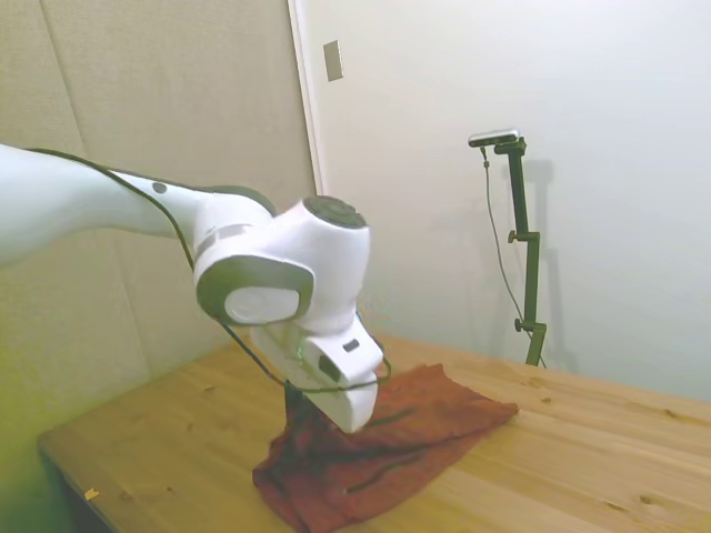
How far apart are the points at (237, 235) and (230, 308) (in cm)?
6.9
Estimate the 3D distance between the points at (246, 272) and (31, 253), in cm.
17.2
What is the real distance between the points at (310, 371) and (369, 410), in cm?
8.5
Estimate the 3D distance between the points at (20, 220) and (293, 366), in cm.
32.6
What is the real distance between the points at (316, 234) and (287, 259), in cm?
3.6
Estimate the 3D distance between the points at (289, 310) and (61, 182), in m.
0.223
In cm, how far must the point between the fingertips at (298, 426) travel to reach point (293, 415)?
3.2
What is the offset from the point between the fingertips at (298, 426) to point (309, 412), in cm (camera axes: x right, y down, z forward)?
2.0, -3.3, -3.8
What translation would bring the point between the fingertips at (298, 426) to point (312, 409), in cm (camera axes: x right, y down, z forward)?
2.4, -3.7, -3.7
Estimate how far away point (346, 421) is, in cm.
50.5
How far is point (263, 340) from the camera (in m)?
0.580
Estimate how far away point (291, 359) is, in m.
0.547
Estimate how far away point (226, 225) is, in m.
0.435
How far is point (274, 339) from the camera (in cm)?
56.5
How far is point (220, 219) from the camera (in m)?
0.448
